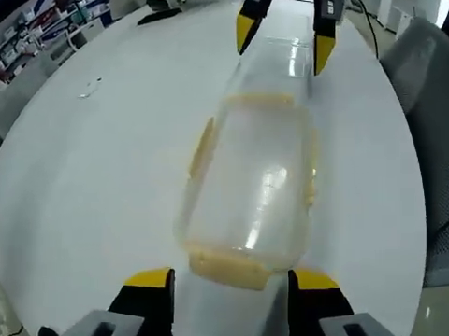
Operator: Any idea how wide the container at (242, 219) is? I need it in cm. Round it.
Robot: 12 cm
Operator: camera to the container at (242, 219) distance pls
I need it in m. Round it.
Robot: 0.16 m
